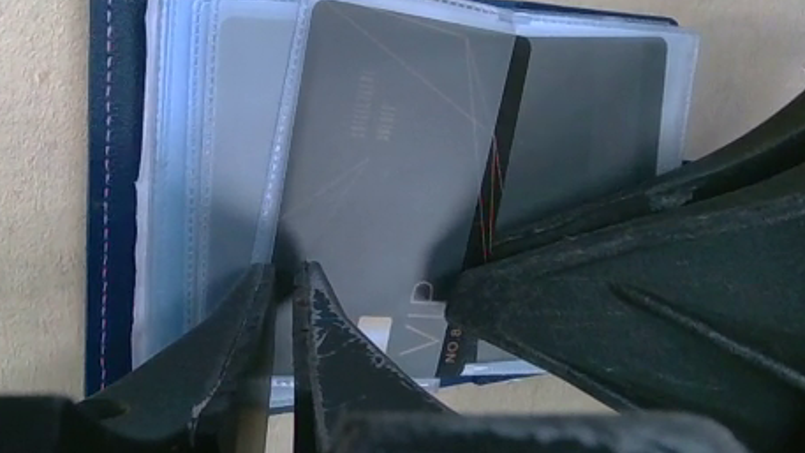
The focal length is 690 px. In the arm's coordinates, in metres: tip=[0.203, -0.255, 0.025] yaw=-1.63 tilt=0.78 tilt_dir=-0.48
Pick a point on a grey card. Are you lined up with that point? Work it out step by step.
Grey card: pixel (400, 90)
Going straight down, the gripper lands at: (261, 260)
Offset right in the picture ≈ 0.029 m
Offset up in the picture ≈ 0.040 m
Picture right, in the arm's axes = (cos(yaw), sin(yaw)) = (cos(-1.63), sin(-1.63)) = (-0.059, -0.998)
Picture up, in the arm's axes = (-sin(yaw), cos(yaw)) = (0.998, -0.059)
Move = offset right × picture right + offset up × picture up = 0.029 × (-0.059, -0.998) + 0.040 × (0.998, -0.059) = (0.038, -0.031) m
Target = tip + move = (0.203, -0.255) + (0.038, -0.031) = (0.241, -0.286) m
Length of the move = √(0.038² + (-0.031)²) = 0.049 m
Lined up (within 0.02 m)? 0.049 ≥ 0.02, so no
